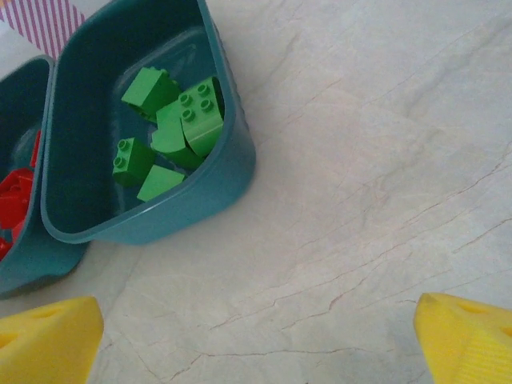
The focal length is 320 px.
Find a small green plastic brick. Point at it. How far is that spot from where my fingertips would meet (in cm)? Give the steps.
Where the fingertips would meet: at (257, 311), depth ≈ 9.3 cm
Small green plastic brick: at (134, 160), depth ≈ 26.5 cm
Ahead = object depth - fingertip depth = 26.5 - 9.3 = 17.2 cm
Right of the fingertips ≈ -10.1 cm
Down from the fingertips ≈ -6.3 cm
Straight-line distance = √(ahead² + right² + down²) = √(17.2² + (-10.1)² + (-6.3)²) = 20.9 cm
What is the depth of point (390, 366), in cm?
16.1
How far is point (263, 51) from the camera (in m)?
0.285
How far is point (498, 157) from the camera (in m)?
0.176
